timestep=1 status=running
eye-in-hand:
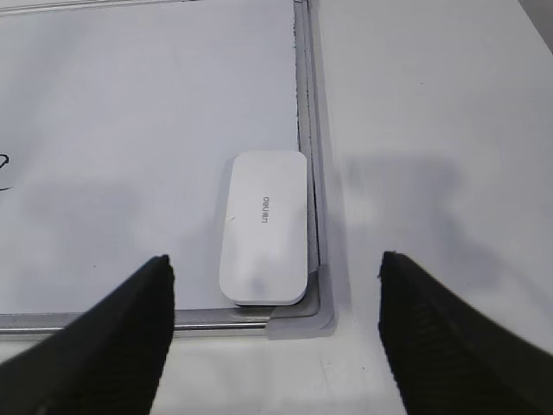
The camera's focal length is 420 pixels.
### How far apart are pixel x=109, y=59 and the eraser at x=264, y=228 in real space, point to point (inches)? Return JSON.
{"answer_in": 12.3}

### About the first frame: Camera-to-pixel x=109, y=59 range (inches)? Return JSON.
{"answer_in": 19.2}

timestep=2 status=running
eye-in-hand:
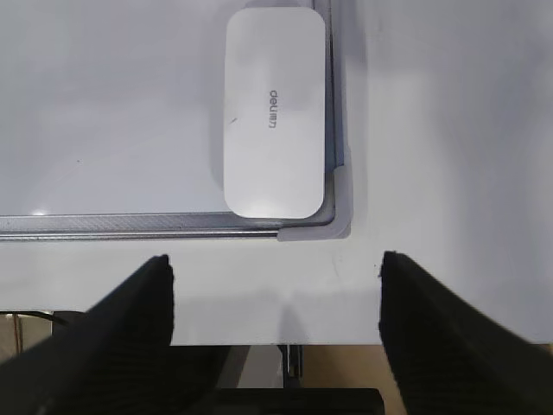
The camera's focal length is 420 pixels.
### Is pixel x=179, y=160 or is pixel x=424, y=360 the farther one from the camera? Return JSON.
{"answer": "pixel x=179, y=160"}

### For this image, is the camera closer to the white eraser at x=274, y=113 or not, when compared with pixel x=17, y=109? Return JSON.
{"answer": true}

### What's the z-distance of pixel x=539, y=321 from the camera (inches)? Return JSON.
{"answer_in": 11.2}

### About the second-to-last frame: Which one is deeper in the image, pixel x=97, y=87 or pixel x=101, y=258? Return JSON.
{"answer": "pixel x=97, y=87"}

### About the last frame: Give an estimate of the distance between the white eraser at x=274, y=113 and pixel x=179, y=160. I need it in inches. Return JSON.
{"answer_in": 3.1}

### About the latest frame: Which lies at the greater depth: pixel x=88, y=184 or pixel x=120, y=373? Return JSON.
{"answer": "pixel x=88, y=184"}

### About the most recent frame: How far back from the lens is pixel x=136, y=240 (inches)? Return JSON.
{"answer_in": 11.7}

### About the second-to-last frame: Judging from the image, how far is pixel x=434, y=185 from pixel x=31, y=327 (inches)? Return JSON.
{"answer_in": 13.0}

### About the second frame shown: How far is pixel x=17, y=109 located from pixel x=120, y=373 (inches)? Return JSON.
{"answer_in": 11.3}

